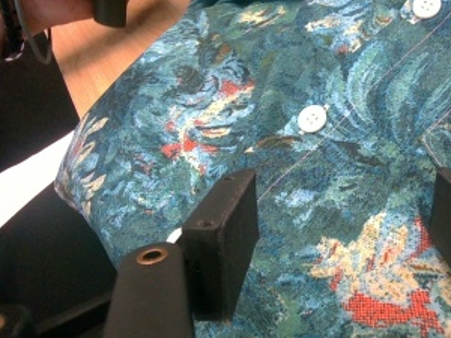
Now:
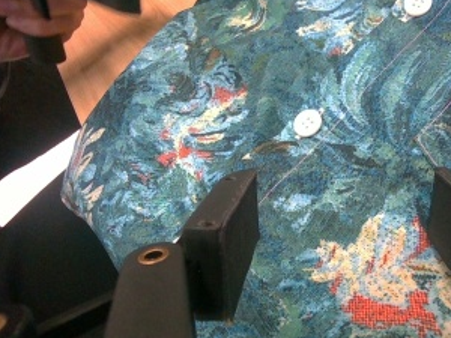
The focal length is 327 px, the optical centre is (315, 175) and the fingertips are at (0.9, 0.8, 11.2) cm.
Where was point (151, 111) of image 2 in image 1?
[157, 102]
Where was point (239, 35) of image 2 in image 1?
[250, 30]
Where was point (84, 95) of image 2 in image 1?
[85, 89]
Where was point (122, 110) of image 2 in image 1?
[127, 100]
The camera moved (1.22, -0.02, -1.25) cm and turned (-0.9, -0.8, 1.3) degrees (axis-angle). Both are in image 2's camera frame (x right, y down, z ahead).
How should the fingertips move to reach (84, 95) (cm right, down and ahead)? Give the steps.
Same point in image 1: (85, 89)
Lens distortion: small
With the camera's turn undone = (85, 89) rotated by (0.9, 0.8, -1.3) degrees = (89, 90)
Parallax in x = 89 - 84 = 5 px, too small to triangulate
Depth ~ 26.4 cm
Right of the camera ~ -18.8 cm
Down from the camera ~ -6.5 cm
From the fingertips = (right, down, depth) - fingertips = (-18.8, -6.5, 26.4) - (0.9, 0.8, 11.2) = (-19.7, -7.3, 15.2) cm
Between the fingers? no
